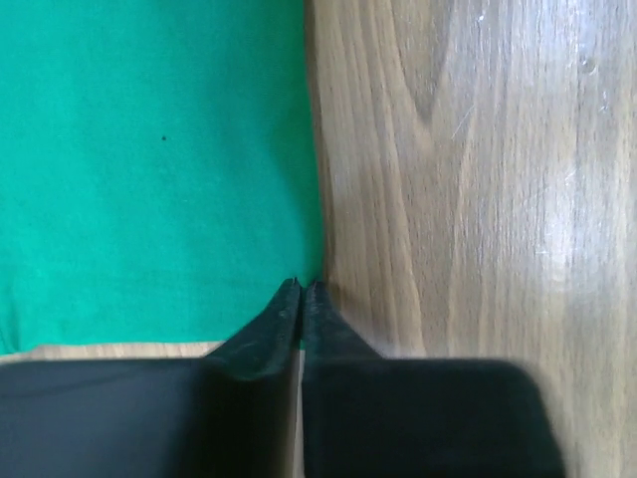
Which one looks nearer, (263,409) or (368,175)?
(263,409)

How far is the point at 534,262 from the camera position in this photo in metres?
0.130

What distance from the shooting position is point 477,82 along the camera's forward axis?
0.123m

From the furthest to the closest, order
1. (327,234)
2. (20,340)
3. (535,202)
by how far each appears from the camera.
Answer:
(20,340) > (327,234) > (535,202)

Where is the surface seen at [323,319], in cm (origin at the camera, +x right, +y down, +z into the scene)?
(0.1, 1.9, 10.0)

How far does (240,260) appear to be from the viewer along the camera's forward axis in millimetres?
145

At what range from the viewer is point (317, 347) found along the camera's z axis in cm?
8.2

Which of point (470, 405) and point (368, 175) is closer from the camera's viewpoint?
point (470, 405)

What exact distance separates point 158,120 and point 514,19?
120 millimetres

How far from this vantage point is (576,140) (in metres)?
0.119

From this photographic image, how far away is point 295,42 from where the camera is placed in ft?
0.426

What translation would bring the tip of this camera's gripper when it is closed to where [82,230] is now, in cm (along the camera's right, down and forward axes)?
(-8.7, -2.2, 0.0)

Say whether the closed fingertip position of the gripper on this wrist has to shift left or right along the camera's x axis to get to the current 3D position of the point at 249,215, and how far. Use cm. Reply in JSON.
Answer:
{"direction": "left", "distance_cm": 2.0}

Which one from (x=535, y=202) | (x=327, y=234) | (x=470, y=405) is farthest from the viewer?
(x=327, y=234)

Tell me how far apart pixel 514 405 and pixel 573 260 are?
0.117 m

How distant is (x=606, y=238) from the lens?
123 millimetres

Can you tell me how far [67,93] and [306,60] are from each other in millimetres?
87

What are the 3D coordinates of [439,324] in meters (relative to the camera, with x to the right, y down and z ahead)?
(0.044, 0.029, 0.144)

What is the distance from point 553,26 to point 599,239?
67mm

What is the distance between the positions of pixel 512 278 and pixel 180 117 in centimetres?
12.8

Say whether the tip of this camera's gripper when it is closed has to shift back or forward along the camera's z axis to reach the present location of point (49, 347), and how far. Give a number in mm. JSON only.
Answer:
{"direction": "forward", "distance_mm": 25}

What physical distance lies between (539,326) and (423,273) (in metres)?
0.043

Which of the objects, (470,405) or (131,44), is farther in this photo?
(131,44)

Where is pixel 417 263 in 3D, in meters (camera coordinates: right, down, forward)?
(0.035, 0.007, 0.141)

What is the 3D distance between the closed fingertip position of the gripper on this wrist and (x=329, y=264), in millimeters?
13

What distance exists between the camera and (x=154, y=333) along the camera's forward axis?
0.521 ft

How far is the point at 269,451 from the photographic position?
0.065 meters
